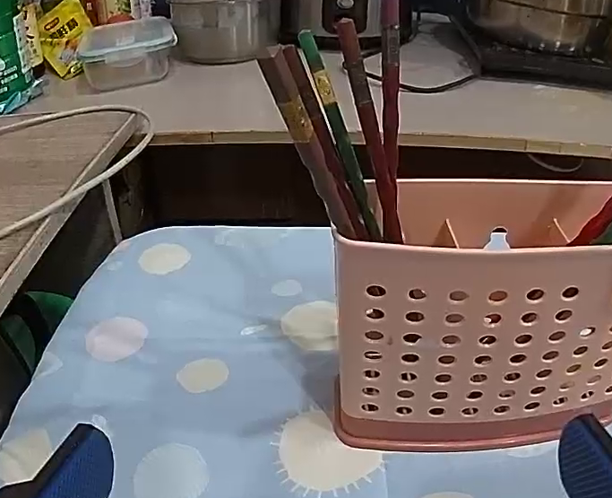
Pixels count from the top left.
Q1. Work out how far the spot at (411, 292) is from the camera's viewpoint. Use cm.
A1. about 25.2 cm

Q2. So which is further, the spot at (229, 393) or the spot at (568, 415)?
A2. the spot at (229, 393)

Q3. Looking at this photo, is the spot at (222, 461) or the spot at (21, 181) farther from where the picture was taken?
A3. the spot at (21, 181)

Q4. Can you tell how far the spot at (210, 396) is from the camera, in cm?
A4. about 35.1 cm

Q5. I want to know how far the spot at (201, 394) is from the camera. Use cm.
A5. about 35.2 cm

